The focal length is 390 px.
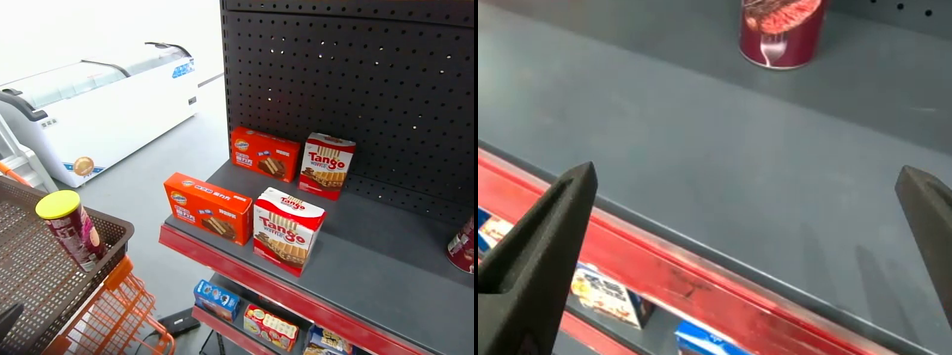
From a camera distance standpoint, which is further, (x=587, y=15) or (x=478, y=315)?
(x=587, y=15)

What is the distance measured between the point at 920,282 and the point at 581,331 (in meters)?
0.49

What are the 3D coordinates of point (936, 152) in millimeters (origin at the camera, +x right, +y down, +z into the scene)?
(149, -17, 261)

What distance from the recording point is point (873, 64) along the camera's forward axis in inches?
12.59

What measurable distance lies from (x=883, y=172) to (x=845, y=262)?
0.242ft

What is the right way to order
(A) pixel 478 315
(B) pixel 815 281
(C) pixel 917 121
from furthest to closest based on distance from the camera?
(C) pixel 917 121 → (B) pixel 815 281 → (A) pixel 478 315

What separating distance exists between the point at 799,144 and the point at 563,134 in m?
0.16

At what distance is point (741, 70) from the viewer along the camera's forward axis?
31.3 cm

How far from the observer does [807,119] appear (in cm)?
27.9

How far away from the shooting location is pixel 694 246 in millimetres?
212

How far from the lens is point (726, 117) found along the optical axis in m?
0.28

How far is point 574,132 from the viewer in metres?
0.27

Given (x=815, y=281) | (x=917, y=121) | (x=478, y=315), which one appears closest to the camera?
(x=478, y=315)

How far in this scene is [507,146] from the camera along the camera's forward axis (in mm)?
259

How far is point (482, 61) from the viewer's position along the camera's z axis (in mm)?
319

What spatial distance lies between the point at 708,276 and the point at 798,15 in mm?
192

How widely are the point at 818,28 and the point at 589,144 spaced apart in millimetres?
187

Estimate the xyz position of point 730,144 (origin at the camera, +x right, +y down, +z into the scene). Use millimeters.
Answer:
(11, -21, 262)

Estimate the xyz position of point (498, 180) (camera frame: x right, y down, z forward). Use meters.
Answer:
(-0.138, 0.002, 0.253)

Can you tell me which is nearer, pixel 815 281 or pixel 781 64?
pixel 815 281

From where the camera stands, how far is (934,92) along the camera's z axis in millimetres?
299

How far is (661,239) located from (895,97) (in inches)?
8.19
